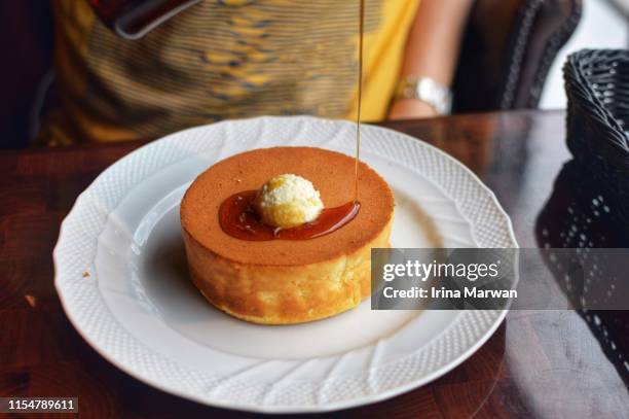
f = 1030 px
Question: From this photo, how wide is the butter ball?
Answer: Probably around 40mm.

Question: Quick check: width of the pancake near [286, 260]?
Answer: roughly 124mm

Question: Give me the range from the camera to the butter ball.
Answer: I'd estimate 611mm.

